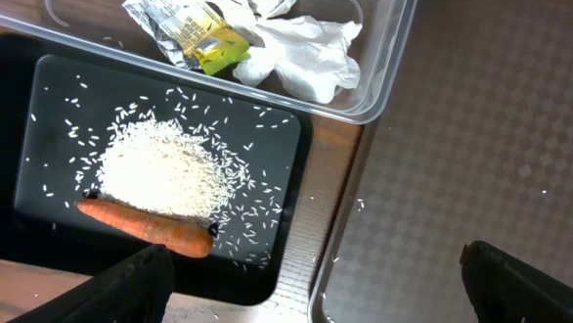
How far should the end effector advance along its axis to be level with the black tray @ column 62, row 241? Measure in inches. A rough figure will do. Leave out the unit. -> 6
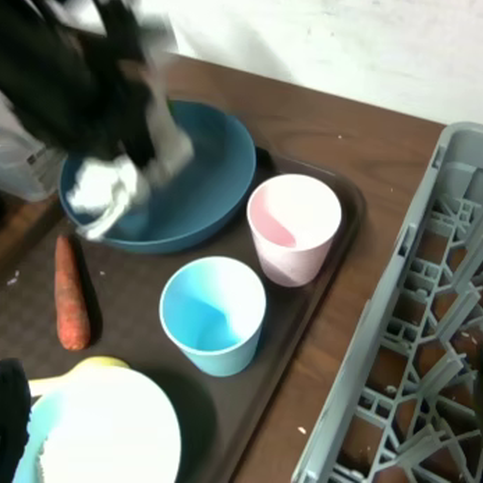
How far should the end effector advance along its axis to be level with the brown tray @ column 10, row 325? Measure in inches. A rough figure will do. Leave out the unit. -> 11
